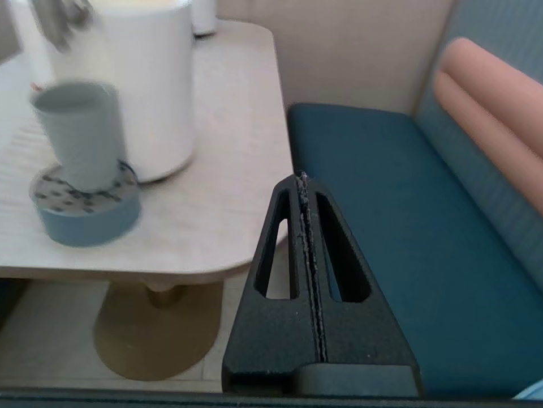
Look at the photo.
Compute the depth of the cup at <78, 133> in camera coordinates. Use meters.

0.381 m.

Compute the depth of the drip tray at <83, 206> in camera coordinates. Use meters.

0.417 m.

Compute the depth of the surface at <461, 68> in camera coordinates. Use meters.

1.170 m.

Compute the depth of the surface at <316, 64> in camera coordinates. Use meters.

1.434 m.

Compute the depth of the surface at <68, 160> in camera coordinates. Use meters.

0.406 m.

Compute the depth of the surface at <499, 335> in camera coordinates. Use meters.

0.762 m.

